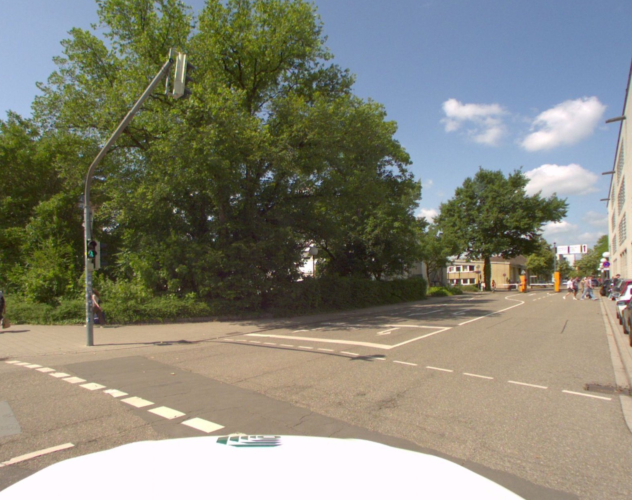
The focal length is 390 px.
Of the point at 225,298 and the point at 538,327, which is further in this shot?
the point at 225,298

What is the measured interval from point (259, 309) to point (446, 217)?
51893mm

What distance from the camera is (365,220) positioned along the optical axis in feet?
102

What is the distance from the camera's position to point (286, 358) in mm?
8251

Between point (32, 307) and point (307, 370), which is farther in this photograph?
point (32, 307)

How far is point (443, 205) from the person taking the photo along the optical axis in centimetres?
7191

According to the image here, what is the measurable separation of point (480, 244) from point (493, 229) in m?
6.92

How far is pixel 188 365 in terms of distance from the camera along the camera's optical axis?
24.7 ft

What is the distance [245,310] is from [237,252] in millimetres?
2844

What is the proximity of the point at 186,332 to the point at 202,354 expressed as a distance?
5.07 metres

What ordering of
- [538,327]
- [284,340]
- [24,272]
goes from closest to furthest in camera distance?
[284,340] → [538,327] → [24,272]

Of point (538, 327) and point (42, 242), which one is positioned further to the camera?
point (42, 242)

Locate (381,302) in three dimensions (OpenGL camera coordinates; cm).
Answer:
(461, -390, -3048)

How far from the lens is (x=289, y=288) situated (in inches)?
816

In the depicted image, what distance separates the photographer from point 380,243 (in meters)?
30.8

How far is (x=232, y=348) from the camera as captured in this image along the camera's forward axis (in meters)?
9.84

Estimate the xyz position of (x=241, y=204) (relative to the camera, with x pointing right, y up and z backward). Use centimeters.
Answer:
(-402, 233, -2043)

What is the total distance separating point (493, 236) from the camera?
6619cm

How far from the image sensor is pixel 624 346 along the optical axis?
34.5 feet

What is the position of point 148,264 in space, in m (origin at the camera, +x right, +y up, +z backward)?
(-7.94, -0.63, -17.55)

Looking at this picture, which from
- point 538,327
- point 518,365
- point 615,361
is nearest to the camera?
point 518,365

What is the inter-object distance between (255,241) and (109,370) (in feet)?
46.7

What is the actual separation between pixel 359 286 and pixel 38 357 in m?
21.1
